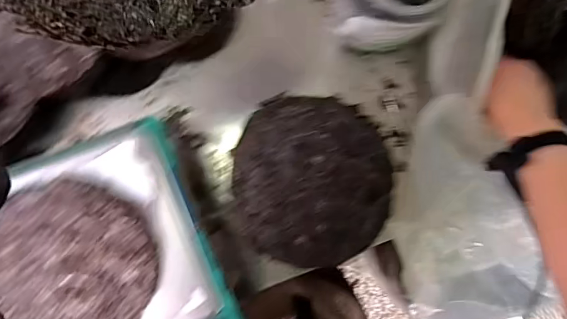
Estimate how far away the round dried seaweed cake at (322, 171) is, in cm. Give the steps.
Opposite edges: (312, 95), (312, 269)
Real size ≈ 21.1 cm
Size in pixels = 269 - 95 = 174 px
Focal length ≈ 430 px
Depth = focal length × real size / size in pixels = 430 × 21.1 / 174 = 52.1 cm
